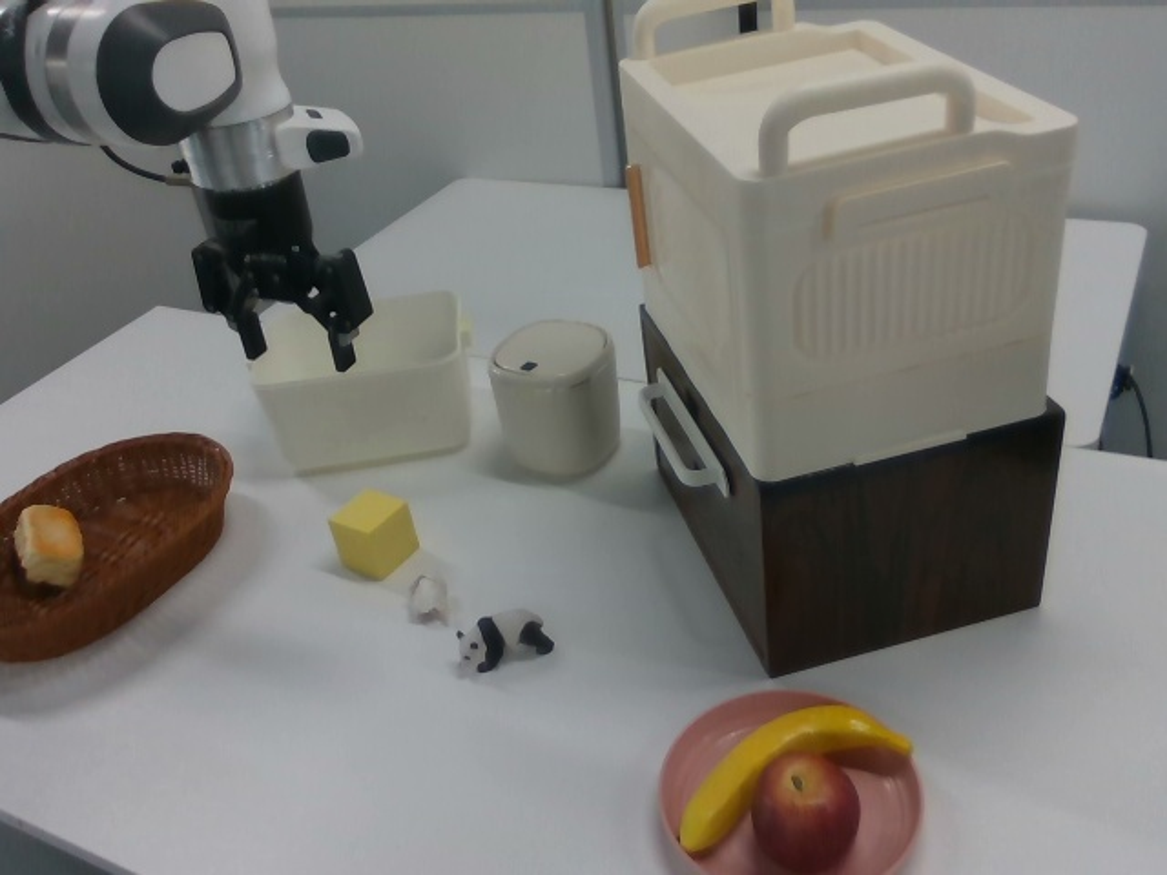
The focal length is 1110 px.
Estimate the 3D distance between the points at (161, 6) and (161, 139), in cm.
8.2
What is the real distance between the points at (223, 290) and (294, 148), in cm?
17.8
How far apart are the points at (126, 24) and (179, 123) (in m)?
0.07
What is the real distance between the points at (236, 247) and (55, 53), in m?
0.19
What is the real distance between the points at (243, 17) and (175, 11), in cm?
6.2
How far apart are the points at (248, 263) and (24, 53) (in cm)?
23.1
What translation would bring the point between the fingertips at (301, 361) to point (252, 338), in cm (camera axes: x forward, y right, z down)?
0.2, -4.3, -2.0
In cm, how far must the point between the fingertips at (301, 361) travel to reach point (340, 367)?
4.8
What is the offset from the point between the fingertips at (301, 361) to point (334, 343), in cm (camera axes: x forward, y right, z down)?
-4.1, 3.7, -1.2
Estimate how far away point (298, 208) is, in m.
0.85
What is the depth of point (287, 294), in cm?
88.6
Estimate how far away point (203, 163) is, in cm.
80.8
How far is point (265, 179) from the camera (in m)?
0.82
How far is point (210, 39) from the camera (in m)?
0.72
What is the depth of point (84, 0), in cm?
70.4
